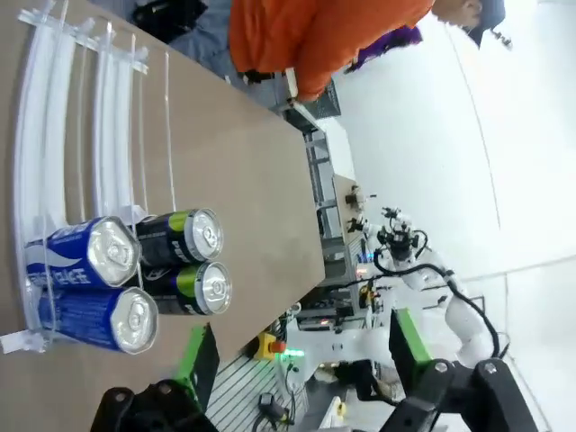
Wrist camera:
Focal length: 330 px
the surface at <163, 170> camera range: 487 millimetres
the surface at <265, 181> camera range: 862 millimetres
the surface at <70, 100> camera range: 316 millimetres
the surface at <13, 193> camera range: 241 millimetres
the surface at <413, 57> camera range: 4038 millimetres
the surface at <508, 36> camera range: 3325 millimetres
